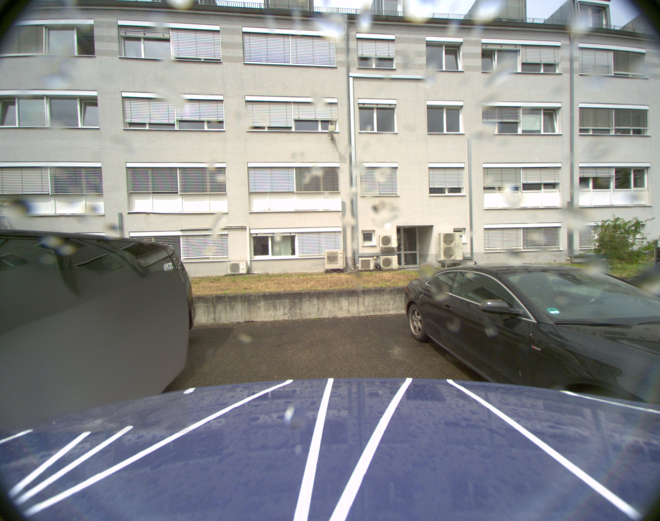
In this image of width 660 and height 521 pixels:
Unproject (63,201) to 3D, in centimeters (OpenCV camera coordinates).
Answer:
(-1169, -269, 1012)

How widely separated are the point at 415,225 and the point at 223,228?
29.8 ft

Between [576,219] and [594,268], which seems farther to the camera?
[576,219]

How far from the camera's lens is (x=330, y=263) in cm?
1061

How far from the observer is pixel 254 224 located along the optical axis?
34.9 ft

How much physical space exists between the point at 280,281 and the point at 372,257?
452 centimetres

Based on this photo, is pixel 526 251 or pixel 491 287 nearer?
pixel 491 287

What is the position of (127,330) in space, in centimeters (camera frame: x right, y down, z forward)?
(-245, 81, 278)

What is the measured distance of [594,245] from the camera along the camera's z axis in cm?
821

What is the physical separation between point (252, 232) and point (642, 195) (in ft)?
68.0

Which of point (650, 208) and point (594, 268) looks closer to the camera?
point (594, 268)

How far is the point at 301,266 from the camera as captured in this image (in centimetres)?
1091

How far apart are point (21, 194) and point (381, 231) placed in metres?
15.8

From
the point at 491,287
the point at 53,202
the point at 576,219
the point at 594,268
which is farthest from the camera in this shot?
the point at 576,219

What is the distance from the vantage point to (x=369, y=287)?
684cm

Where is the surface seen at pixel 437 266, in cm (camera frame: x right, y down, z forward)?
(528, 16, 1149)

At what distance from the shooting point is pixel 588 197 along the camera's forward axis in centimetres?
1229

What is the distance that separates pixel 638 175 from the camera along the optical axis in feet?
42.3

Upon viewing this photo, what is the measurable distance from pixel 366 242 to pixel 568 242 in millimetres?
10657

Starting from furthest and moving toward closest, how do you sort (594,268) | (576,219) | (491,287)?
(576,219), (594,268), (491,287)

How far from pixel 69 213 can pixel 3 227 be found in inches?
101

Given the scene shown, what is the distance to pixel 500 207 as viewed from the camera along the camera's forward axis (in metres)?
11.8

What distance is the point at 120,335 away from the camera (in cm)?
269
